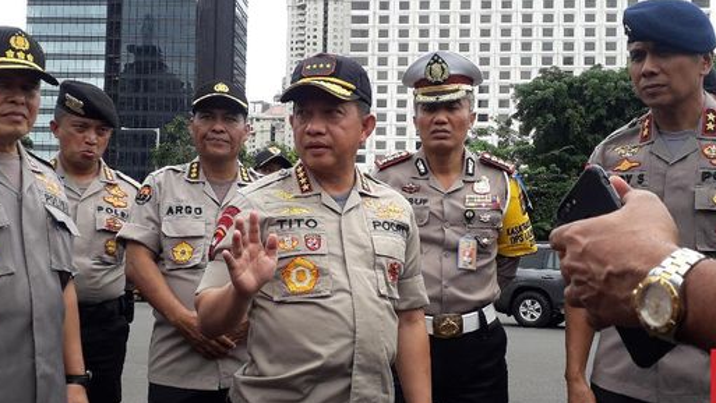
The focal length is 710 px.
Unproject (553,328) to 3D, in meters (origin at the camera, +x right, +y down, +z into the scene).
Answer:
(3.33, 2.16, 12.04)

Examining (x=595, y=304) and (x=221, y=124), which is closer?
(x=595, y=304)

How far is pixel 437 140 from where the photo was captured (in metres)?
3.37

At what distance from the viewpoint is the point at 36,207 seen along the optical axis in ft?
8.56

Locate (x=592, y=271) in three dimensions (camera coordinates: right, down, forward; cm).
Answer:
(42, 13, 127)

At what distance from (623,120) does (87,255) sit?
27556 mm

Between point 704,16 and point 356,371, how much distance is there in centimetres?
178

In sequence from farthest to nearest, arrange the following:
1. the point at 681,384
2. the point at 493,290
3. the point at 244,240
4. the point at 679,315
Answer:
the point at 493,290
the point at 681,384
the point at 244,240
the point at 679,315

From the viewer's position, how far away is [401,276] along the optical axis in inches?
101

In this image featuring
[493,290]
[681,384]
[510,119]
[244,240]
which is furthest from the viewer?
[510,119]

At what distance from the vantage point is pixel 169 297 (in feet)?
10.4

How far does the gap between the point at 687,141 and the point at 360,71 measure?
4.11 feet

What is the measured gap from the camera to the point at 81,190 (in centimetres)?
411

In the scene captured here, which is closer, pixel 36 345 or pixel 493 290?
pixel 36 345

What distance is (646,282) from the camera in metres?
1.19

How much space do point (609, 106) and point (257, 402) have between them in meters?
28.3

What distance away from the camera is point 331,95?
2.37 m

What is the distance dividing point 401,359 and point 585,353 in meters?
0.77

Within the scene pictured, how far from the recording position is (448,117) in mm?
3381

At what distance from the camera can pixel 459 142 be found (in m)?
3.42

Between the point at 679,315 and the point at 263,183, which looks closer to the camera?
the point at 679,315

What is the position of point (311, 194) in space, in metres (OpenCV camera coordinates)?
(-0.16, -0.02, 2.40)

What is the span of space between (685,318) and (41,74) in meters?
2.41
